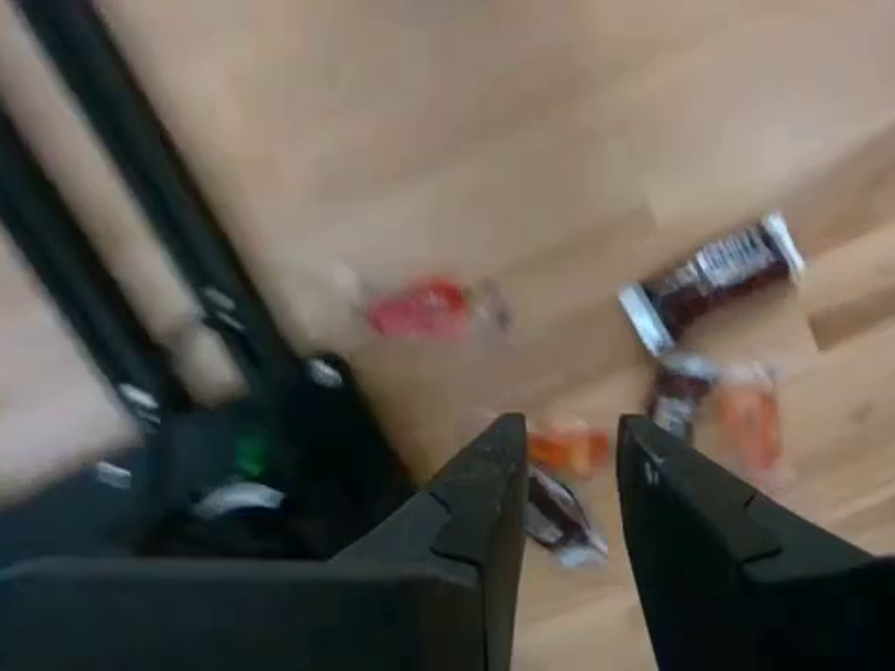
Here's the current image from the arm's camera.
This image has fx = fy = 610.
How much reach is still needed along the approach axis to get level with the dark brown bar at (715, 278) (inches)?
approx. 7.0 in

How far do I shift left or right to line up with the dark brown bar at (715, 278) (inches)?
right: 3.1 in

